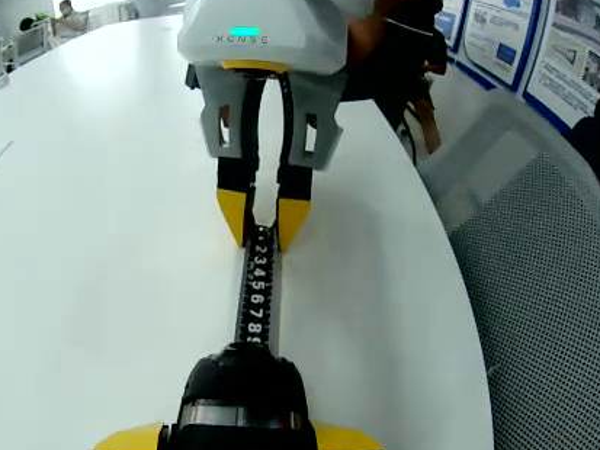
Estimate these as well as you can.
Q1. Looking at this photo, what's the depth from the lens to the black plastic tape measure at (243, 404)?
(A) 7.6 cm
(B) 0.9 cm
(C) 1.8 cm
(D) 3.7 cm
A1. (A)

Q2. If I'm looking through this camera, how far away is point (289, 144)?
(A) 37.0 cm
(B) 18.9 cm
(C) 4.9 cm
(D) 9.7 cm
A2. (B)

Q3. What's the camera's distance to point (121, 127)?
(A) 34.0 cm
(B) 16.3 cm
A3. (A)

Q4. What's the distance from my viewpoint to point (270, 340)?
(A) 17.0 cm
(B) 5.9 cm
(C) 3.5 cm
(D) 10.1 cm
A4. (A)

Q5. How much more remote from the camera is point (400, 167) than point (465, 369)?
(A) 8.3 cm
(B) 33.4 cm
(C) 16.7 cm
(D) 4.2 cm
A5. (C)

